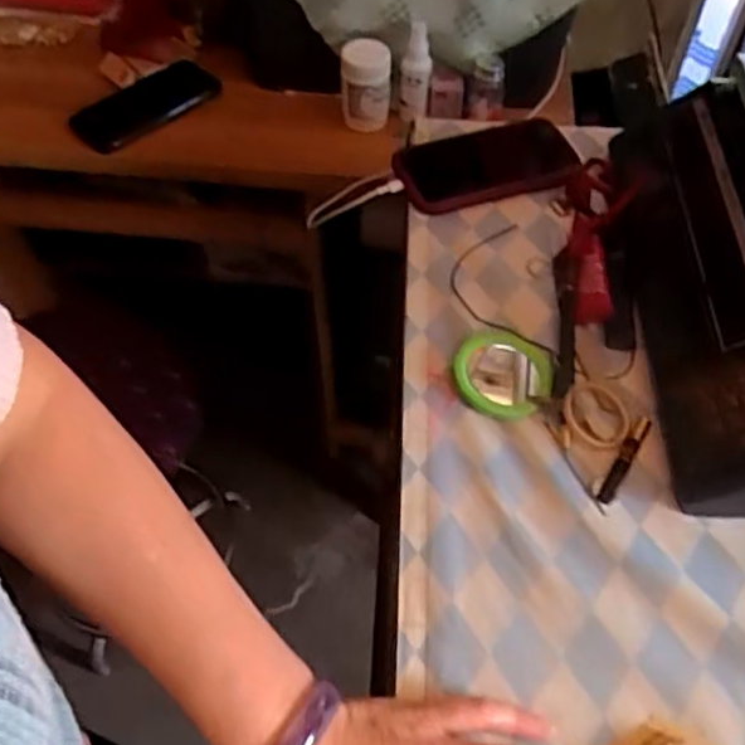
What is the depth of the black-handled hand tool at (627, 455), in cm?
49.6
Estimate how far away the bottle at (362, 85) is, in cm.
88.7
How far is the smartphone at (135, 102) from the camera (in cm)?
92.5
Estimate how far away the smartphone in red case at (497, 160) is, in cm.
67.8
